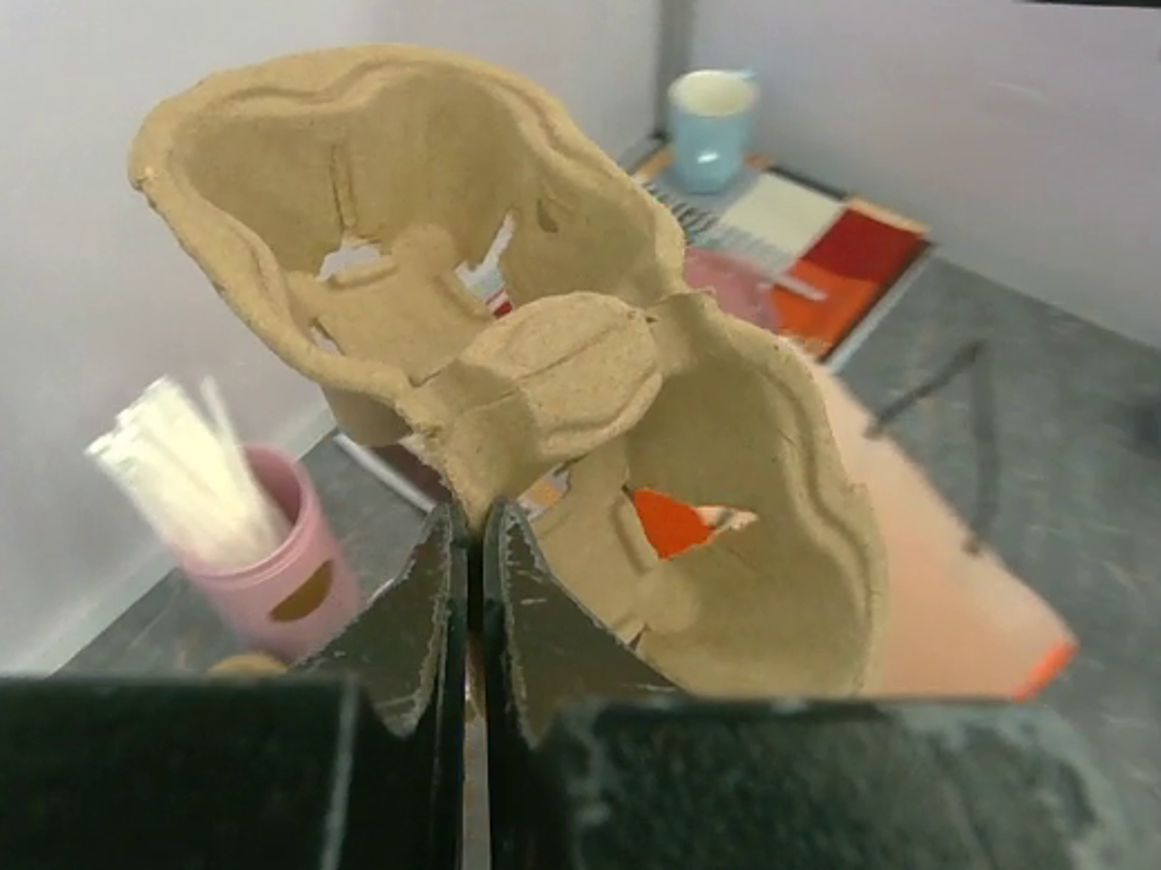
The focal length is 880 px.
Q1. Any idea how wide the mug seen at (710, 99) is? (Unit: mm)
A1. about 78mm

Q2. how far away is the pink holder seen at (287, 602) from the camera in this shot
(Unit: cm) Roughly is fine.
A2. about 62cm

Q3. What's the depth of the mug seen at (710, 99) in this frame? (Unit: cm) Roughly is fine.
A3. about 94cm

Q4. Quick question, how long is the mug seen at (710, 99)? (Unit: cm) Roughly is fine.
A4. about 12cm

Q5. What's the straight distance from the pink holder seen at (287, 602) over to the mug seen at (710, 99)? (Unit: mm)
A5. about 679mm

